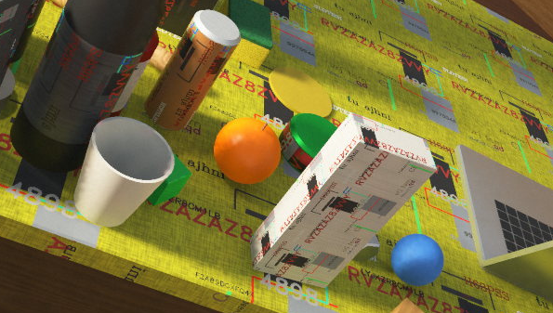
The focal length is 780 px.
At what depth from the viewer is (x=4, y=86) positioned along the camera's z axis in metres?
0.732

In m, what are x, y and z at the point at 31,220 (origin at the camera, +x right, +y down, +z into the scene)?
(-0.211, 0.055, 0.667)

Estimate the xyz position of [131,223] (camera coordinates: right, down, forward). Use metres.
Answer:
(-0.135, 0.062, 0.725)

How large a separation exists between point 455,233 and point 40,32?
1.837 ft

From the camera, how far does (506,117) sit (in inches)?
52.02

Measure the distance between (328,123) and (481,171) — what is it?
289 mm

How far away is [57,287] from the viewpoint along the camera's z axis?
1.479 metres

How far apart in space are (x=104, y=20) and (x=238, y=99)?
0.357m

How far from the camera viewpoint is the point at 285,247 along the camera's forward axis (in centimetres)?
74.7

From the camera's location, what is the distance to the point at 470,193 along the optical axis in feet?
3.481

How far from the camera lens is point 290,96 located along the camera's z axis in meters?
1.012

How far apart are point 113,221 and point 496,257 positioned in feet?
1.579

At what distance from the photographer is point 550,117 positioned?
1.420 meters

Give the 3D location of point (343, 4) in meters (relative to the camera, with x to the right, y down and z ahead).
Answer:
(0.112, -0.254, 1.303)

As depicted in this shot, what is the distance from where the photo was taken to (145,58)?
75.6 cm

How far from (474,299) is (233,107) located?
36.1 centimetres

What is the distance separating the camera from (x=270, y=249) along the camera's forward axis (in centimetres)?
74.7
